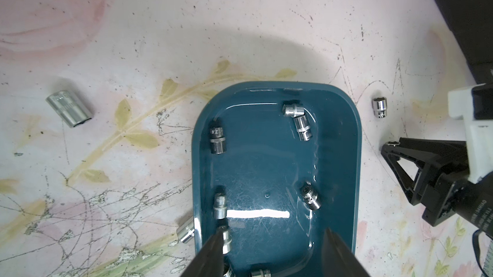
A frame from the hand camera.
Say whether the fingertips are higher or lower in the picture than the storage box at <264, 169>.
Lower.
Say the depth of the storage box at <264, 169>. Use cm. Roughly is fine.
Approx. 24 cm.
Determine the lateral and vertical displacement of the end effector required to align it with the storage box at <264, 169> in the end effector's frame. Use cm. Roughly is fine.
Left: 1 cm, then down: 6 cm.
